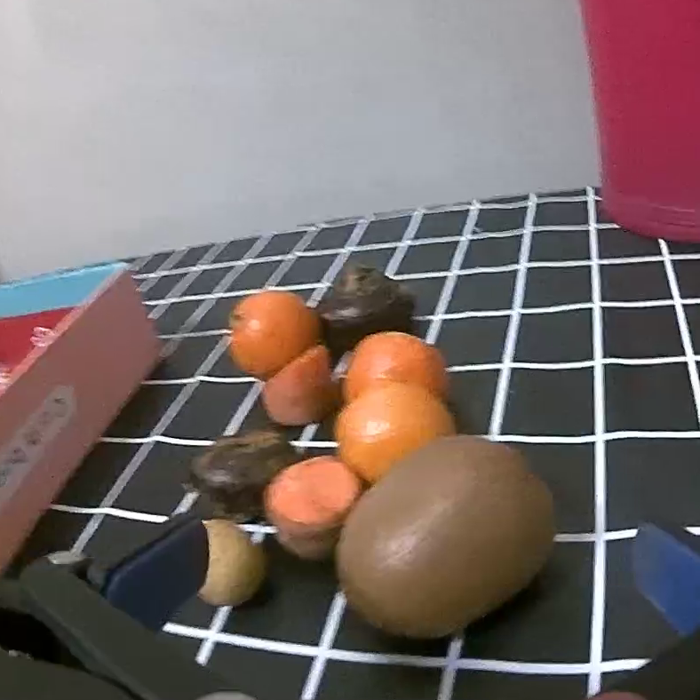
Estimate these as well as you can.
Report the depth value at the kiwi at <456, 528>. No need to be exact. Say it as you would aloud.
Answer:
One hundred fifty-seven millimetres
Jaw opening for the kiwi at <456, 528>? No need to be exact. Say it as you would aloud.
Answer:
Fifty-eight millimetres
